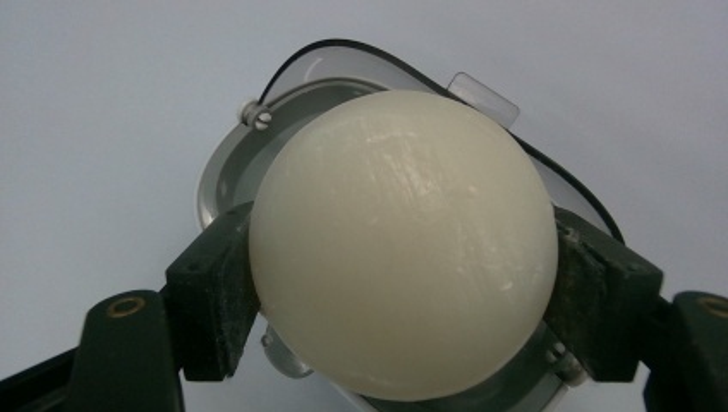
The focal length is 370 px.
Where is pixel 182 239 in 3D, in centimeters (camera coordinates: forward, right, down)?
(17.3, -8.4, 1.6)

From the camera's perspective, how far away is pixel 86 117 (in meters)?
0.196

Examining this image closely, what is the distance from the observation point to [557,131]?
159 mm

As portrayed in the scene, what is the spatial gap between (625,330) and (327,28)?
0.175 meters

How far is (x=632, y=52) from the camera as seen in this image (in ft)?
0.529

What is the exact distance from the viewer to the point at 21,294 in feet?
0.586

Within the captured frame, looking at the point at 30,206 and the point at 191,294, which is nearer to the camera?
the point at 191,294

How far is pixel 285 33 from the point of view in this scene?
189 mm

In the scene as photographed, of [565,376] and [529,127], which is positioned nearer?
[565,376]

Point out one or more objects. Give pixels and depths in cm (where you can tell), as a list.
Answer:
- clear lidded container (225,175)
- cream ball (400,246): 7.0 cm

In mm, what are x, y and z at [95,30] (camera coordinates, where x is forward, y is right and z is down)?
(208, -151, -99)

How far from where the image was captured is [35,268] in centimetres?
18.1

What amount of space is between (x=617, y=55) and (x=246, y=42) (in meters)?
0.174

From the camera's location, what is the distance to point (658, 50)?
0.524 ft

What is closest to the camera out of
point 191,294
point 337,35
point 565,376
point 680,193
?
point 191,294

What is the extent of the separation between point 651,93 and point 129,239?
24.2cm

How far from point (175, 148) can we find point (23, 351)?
0.116m

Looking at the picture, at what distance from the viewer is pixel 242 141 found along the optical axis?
0.120m
